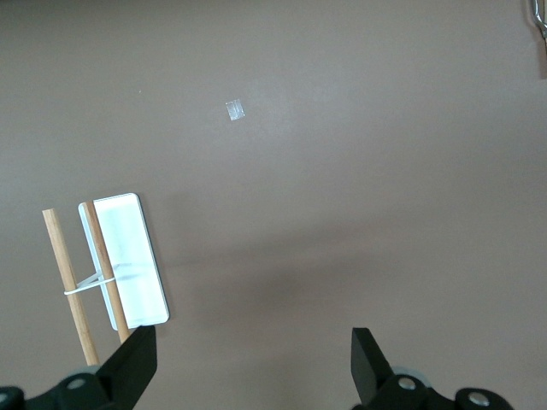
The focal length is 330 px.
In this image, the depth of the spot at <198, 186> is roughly five hundred sixty-four millimetres.
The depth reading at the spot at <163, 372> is six hundred seventeen millimetres.
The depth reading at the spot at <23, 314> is six hundred six millimetres.
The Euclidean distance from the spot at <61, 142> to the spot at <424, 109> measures six hundred ten millimetres.
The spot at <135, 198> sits five hundred sixty-four millimetres from the camera.
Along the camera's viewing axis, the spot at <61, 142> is five hundred fifty-eight millimetres out.
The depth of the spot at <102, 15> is five hundred twenty-seven millimetres.
